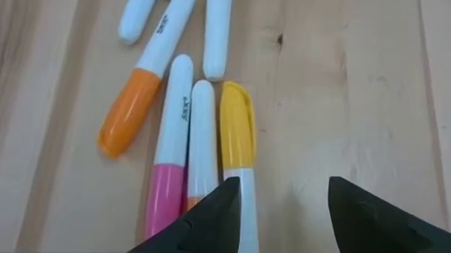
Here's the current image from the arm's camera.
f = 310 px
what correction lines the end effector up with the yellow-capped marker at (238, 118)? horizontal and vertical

18 millimeters to the left / 16 millimeters up

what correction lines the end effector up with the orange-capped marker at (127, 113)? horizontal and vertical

63 millimeters to the left / 19 millimeters up

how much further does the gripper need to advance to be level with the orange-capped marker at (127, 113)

roughly 25 millimeters

